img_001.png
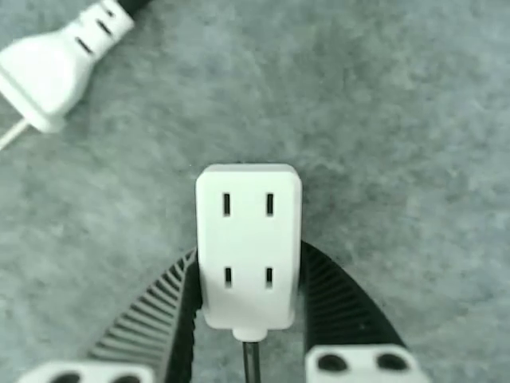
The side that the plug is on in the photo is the left.
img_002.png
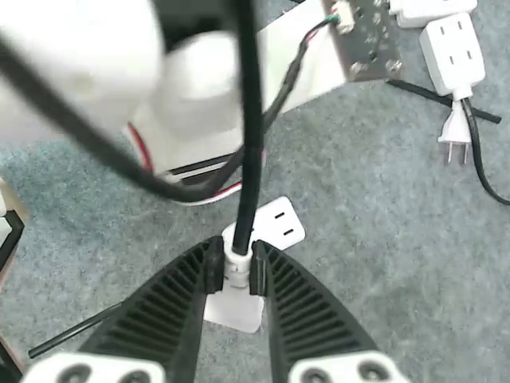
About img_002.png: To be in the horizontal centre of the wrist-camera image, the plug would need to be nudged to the left.
